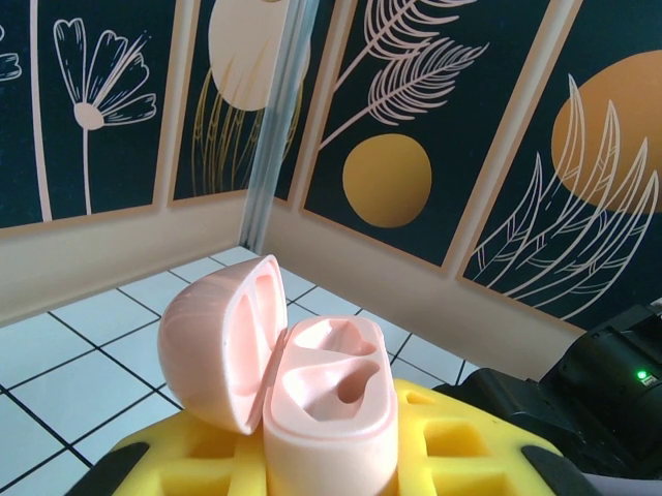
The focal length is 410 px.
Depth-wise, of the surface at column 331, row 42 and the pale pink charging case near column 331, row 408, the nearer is the pale pink charging case near column 331, row 408.
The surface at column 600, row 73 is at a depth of 59 cm.
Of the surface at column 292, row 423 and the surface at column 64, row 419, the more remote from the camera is the surface at column 64, row 419.
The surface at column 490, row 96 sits 67 cm from the camera.
